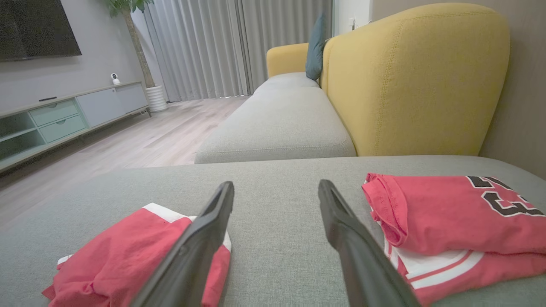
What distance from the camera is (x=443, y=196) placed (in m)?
0.265

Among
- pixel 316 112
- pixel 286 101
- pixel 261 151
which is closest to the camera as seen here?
pixel 261 151

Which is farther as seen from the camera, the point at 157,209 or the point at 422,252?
the point at 157,209

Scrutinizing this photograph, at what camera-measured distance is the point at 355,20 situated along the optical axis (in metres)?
1.889

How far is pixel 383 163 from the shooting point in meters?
0.448

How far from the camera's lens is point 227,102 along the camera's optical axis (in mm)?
3318

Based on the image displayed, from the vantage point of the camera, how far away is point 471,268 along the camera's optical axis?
0.210 meters

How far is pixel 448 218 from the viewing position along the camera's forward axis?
0.797 feet

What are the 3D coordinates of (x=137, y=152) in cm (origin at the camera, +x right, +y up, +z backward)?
(-117.5, 16.4, -180.0)

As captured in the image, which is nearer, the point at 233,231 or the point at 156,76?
the point at 233,231

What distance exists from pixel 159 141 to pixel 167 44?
2561 mm

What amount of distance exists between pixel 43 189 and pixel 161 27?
323.6cm

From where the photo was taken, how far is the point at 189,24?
3.346 m

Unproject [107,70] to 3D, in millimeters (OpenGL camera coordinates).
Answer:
(-2187, 1318, -2684)

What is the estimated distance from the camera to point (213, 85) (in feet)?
12.401

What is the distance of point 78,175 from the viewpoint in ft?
4.968

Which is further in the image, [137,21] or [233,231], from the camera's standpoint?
[137,21]

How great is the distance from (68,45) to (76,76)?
32.9 centimetres

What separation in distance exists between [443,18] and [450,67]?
0.346 feet

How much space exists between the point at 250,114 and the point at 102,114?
221.5 cm

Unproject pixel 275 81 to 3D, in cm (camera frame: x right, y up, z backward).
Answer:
(2.0, 89.1, -207.9)

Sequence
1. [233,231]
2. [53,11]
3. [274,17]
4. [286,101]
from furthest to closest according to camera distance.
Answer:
1. [274,17]
2. [53,11]
3. [286,101]
4. [233,231]

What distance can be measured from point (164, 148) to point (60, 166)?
896 millimetres
